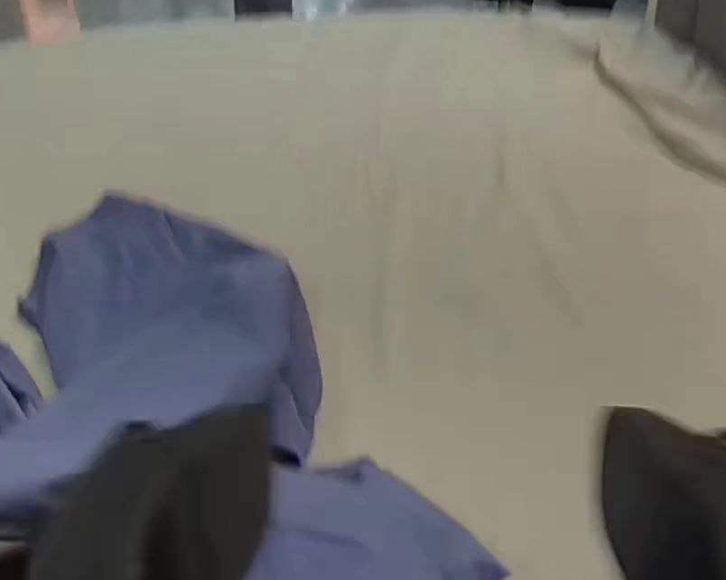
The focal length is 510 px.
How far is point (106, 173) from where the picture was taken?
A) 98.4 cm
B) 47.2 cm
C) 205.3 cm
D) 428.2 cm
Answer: B) 47.2 cm
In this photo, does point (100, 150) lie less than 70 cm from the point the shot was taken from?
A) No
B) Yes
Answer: B) Yes
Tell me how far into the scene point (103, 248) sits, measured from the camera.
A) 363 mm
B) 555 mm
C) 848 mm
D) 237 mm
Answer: A) 363 mm
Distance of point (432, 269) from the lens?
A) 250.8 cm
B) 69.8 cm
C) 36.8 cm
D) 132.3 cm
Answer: C) 36.8 cm
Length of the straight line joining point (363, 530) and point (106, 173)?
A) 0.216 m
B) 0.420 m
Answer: B) 0.420 m
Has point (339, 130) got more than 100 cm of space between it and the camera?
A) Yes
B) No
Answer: B) No
